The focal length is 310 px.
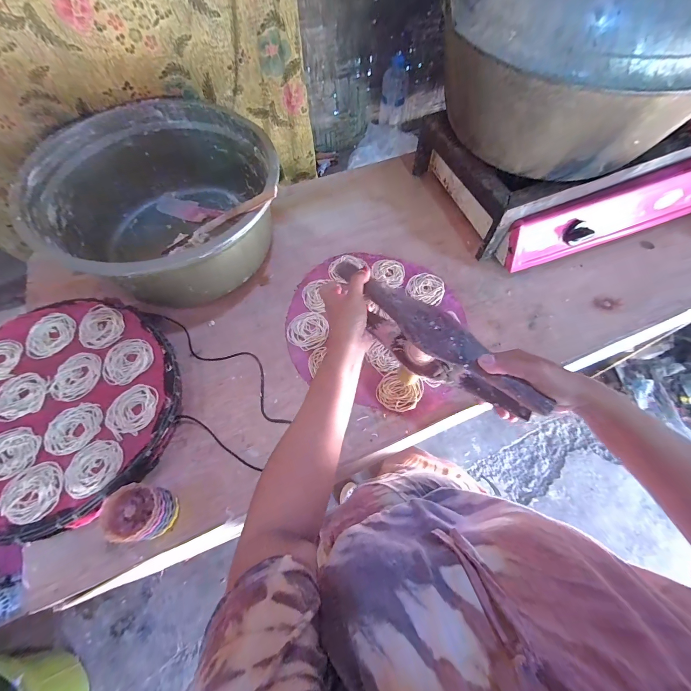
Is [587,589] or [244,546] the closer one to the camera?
[587,589]

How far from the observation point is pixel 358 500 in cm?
46.9

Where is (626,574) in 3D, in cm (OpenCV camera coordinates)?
(21.6, 17.6, 23.8)

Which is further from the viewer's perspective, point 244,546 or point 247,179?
point 247,179

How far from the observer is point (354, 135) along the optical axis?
3.095 ft

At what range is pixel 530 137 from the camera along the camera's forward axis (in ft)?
1.616

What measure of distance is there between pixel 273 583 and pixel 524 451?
4.879 feet

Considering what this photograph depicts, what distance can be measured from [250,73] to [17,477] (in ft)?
2.677

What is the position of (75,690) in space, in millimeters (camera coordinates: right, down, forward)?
(-912, 1163, 1045)

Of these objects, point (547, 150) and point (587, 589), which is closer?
point (587, 589)

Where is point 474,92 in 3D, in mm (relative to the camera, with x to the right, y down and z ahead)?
(206, -403, 495)

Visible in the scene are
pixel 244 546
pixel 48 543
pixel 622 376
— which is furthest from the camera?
pixel 622 376

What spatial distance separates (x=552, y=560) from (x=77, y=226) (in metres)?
0.859

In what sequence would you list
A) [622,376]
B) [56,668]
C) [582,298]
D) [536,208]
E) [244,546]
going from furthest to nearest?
[622,376], [56,668], [582,298], [536,208], [244,546]

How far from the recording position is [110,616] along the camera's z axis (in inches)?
46.42

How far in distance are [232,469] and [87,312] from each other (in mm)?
384

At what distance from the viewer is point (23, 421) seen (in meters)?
0.469

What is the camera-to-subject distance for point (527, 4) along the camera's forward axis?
0.394 metres

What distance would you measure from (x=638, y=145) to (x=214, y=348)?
76.1 centimetres

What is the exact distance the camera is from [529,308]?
2.060 feet

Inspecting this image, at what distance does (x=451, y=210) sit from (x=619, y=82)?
36.6cm

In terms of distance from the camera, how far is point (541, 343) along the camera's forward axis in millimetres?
597

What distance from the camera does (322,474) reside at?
34.1 cm
